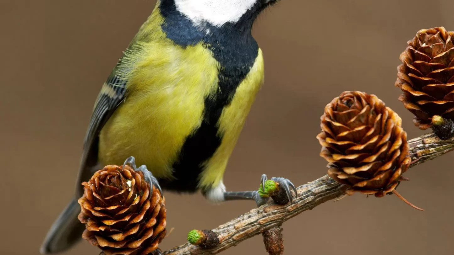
the brown pine cone @ <363, 144> / the great tit bird @ <181, 87> distance	9 cm
estimated depth of the brown pine cone @ <363, 144>	20 cm
measured depth of the thin dried needle @ <406, 200>	21 cm
the point at <384, 141> distance from viewpoint	20 cm
the great tit bird camera depth	27 cm
camera-to-point at <308, 222> distance	37 cm
sensor-to-point at <93, 200> distance	21 cm
